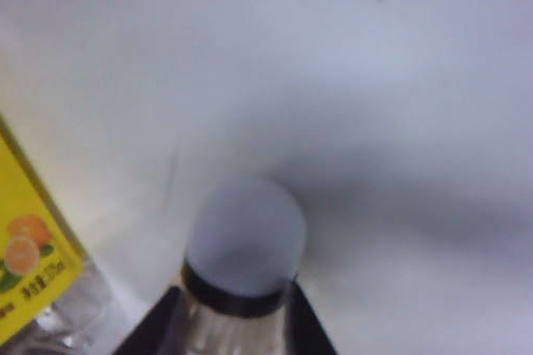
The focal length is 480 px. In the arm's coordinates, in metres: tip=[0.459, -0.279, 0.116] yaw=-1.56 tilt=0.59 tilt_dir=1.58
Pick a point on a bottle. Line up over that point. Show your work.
Bottle: pixel (1, 233)
Spot straight below the gripper: (237, 298)
Offset right in the picture ~ -0.090 m
Offset up in the picture ~ -0.029 m (measured parallel to the ground, though from here the point appears above the landing spot)
Picture right, in the arm's axes = (cos(yaw), sin(yaw)) = (cos(-1.56), sin(-1.56)) = (0.011, -1.000)
Picture up, in the arm's axes = (-sin(yaw), cos(yaw)) = (1.000, 0.011)
Move = offset right * picture right + offset up * picture up = -0.090 * (0.011, -1.000) + (-0.029) * (1.000, 0.011) = (-0.030, 0.090) m
Target = tip + move = (0.459, -0.279) + (-0.030, 0.090) = (0.429, -0.189) m
Length of the move = sqrt((-0.030)**2 + 0.090**2) = 0.095 m
Already lined up (within 0.02 m)? 0.095 >= 0.02, so no
